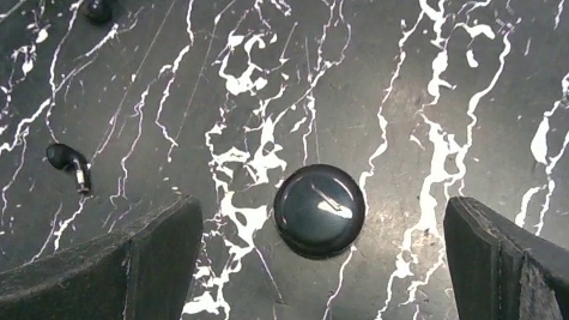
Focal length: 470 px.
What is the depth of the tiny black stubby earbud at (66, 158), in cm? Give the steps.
Physical size ≈ 3.0 cm
Endpoints: (52, 144), (91, 183)
Apparent size = √((91 - 52)² + (183 - 144)²) = 55 px
Depth = focal length · physical size / apparent size = 470 · 3.0 / 55 = 25.6 cm
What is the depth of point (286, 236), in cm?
24.7
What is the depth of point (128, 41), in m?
0.296
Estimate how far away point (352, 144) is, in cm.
27.5
